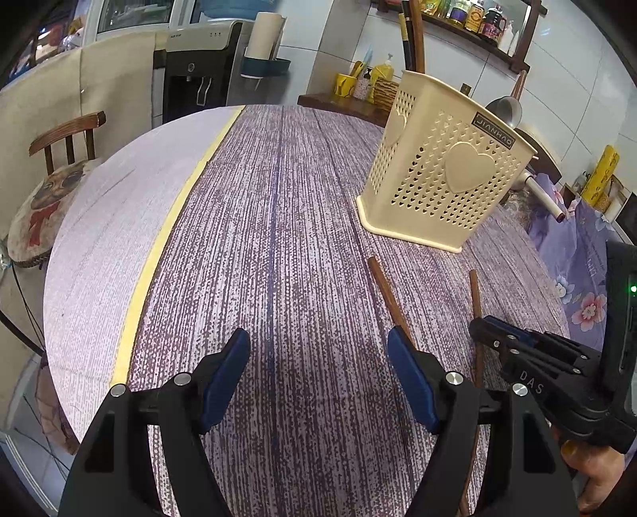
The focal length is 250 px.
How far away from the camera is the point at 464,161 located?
0.166 m

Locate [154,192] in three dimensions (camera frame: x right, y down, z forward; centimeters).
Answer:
(-16.4, -7.5, 19.6)

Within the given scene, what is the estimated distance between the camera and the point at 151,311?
0.127 m

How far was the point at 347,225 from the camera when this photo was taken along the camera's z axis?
230 millimetres

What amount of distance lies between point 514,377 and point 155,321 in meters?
0.221

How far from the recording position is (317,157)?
316mm

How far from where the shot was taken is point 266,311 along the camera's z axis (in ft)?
0.495

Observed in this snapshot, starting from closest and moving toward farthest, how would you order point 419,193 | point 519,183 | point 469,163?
1. point 469,163
2. point 419,193
3. point 519,183

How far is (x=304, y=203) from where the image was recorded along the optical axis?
0.237 meters

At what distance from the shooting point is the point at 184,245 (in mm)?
167

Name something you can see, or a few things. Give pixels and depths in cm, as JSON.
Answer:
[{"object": "bench", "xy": [278, 246], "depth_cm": 19.0}]

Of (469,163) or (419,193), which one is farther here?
(419,193)

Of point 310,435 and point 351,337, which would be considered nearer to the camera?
point 310,435

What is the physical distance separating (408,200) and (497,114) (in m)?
0.149

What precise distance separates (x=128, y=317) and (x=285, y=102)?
3.068ft

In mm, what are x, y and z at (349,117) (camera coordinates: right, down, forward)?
(80, -389, 549)

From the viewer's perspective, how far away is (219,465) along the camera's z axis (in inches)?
3.29

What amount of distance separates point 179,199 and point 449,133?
24.2 cm
